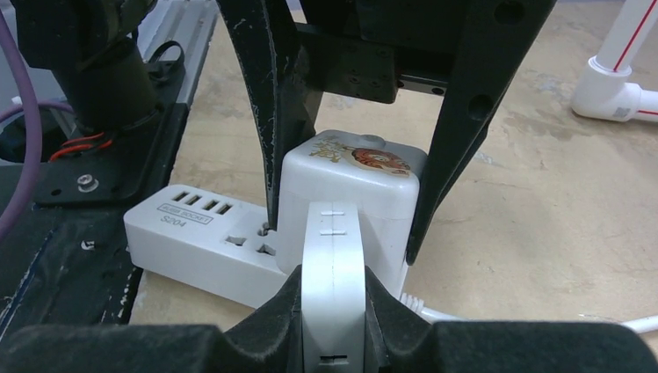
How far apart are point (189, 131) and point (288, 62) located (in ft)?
0.685

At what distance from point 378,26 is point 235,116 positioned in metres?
0.232

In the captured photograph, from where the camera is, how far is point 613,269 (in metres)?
0.230

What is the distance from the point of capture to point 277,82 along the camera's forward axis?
150mm

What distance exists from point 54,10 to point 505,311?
0.320 m

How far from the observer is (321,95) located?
0.201 metres

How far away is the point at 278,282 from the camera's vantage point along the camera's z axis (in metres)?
0.184

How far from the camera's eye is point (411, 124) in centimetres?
34.1

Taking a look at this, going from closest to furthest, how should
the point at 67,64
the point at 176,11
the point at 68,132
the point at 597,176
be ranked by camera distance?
the point at 67,64 → the point at 597,176 → the point at 68,132 → the point at 176,11

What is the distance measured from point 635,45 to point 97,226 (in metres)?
0.417

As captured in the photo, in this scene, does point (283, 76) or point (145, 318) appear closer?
point (283, 76)

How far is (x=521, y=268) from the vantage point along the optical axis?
23.2 centimetres

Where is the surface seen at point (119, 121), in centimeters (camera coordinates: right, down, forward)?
(-16.8, -5.1, 30.9)

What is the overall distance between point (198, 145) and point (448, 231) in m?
0.211

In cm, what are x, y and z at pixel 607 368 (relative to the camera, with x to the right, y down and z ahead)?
(2.3, 1.5, 3.0)

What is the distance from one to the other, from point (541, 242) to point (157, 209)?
24.1 cm

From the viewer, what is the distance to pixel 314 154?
158mm

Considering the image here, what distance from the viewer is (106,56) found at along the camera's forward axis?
11.10 inches

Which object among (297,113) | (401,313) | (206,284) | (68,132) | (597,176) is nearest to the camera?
(401,313)

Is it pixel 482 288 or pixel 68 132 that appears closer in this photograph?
pixel 482 288

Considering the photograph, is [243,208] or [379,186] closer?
[379,186]

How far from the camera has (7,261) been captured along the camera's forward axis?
23.4cm

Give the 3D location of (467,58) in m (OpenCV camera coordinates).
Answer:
(0.043, -0.040, 0.119)
